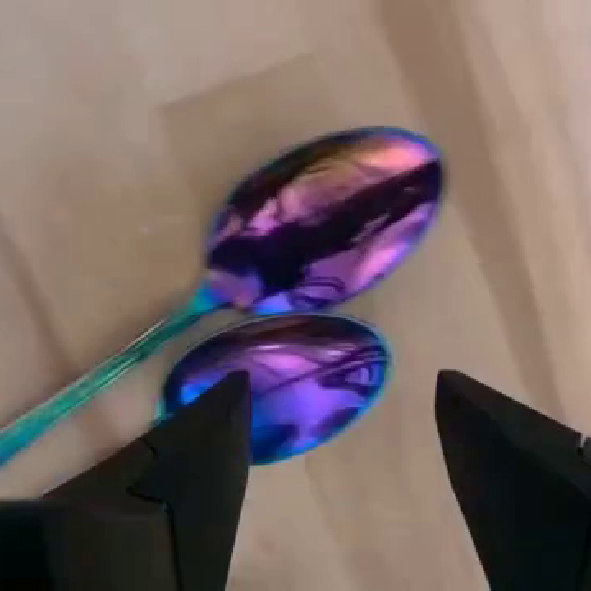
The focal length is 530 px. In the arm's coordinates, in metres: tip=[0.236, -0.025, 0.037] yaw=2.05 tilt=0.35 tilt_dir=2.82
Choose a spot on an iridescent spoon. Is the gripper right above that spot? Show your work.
Iridescent spoon: at (314, 355)
Spot straight below the gripper: (315, 357)
Gap right in the picture ~ 0.000 m
Gap up in the picture ~ 0.001 m
Picture right, in the arm's axes = (cos(yaw), sin(yaw)) = (cos(2.05), sin(2.05)) = (-0.461, 0.887)
Picture up, in the arm's axes = (-sin(yaw), cos(yaw)) = (-0.887, -0.461)
Move = gap right * picture right + gap up * picture up = 0.000 * (-0.461, 0.887) + 0.001 * (-0.887, -0.461) = (-0.001, 0.000) m
New position = tip + move = (0.236, -0.025) + (-0.001, 0.000) = (0.235, -0.025) m
Distance to move = sqrt((-0.001)**2 + 0.000**2) = 0.001 m
Lined up (within 0.02 m)? 0.001 < 0.02, so yes
